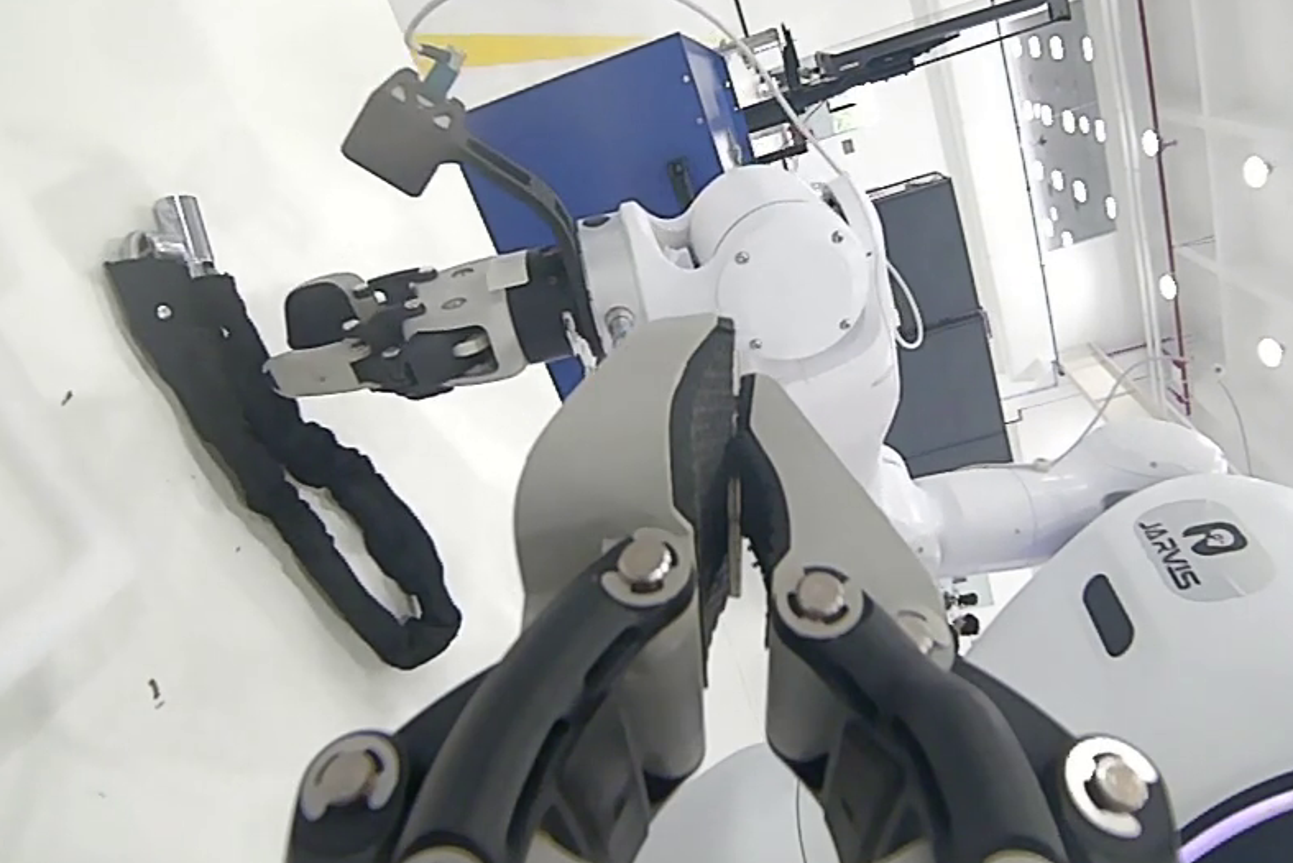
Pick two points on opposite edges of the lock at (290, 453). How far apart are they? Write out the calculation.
Real span ≈ 26.9 cm
Edge pixels: (137, 234), (433, 657)
Apparent span = √((433 − 137)² + (657 − 234)²) = 516 px
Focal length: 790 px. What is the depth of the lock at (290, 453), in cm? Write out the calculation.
Distance from the camera = focal length × real span ÷ apparent span = 790 × 26.9 ÷ 516 = 41.2 cm
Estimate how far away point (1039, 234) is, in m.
6.641
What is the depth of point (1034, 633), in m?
0.531
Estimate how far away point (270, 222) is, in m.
0.456
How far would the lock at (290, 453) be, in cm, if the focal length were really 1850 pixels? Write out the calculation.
Distance from the camera = focal length × real span ÷ apparent span = 1850 × 26.9 ÷ 516 = 96.4 cm
